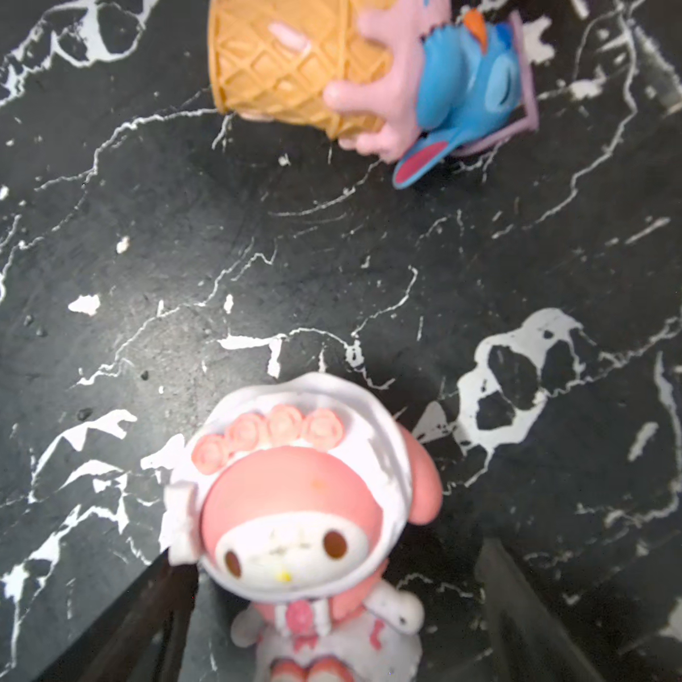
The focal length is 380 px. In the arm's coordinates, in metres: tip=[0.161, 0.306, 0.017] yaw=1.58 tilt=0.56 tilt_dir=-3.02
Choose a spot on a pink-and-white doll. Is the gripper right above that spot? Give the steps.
Pink-and-white doll: at (299, 518)
Where the gripper would land: (341, 563)
Error right in the image ≈ -0.006 m
Error up in the image ≈ 0.018 m
Image right, in the arm's axes = (cos(yaw), sin(yaw)) = (cos(1.58), sin(1.58)) = (-0.009, 1.000)
Image up, in the arm's axes = (-sin(yaw), cos(yaw)) = (-1.000, -0.009)
Move = error right × image right + error up × image up = -0.006 × (-0.009, 1.000) + 0.018 × (-1.000, -0.009) = (-0.018, -0.006) m
New position = tip + move = (0.161, 0.306) + (-0.018, -0.006) = (0.143, 0.300) m
Distance to move = √((-0.018)² + (-0.006)²) = 0.019 m
Lined up (within 0.02 m)? 0.019 < 0.02, so yes
